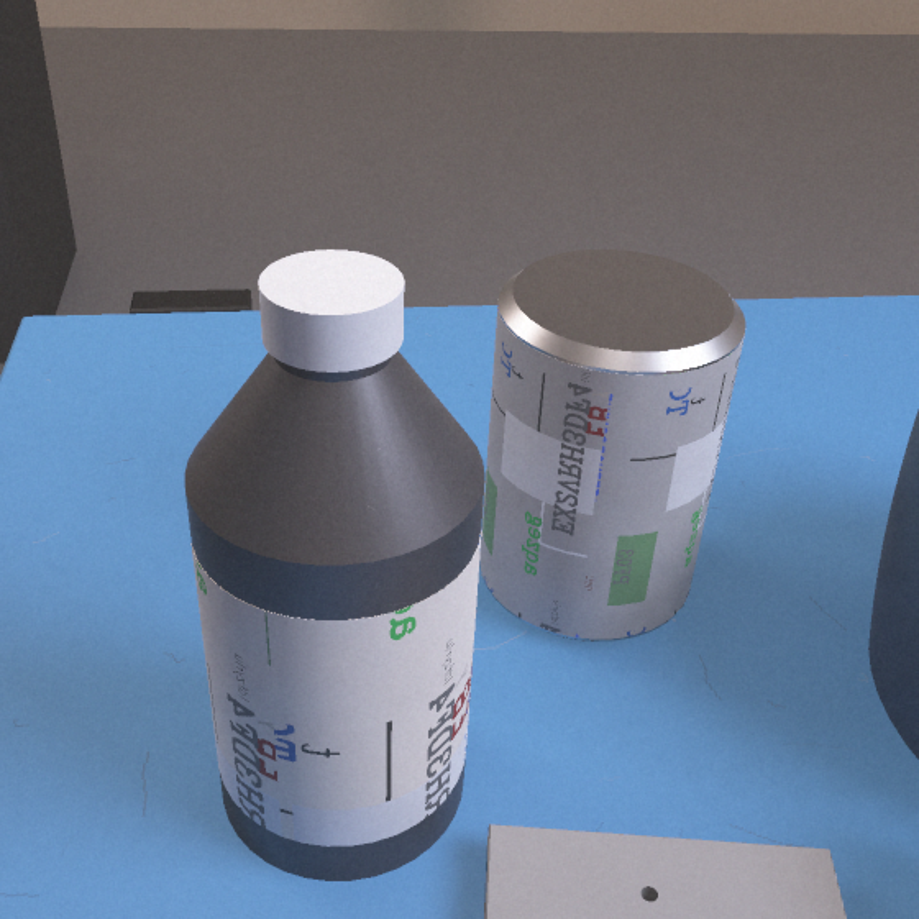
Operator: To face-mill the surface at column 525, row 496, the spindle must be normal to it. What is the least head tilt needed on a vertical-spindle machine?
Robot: 90°
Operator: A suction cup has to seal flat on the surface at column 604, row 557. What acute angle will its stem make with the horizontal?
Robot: 0°
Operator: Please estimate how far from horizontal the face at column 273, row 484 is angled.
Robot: 56°
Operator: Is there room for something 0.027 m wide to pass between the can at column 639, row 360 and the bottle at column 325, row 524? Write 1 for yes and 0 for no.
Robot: 1
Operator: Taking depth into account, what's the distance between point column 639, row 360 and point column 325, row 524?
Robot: 0.116 m
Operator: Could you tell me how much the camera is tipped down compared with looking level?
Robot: 35°
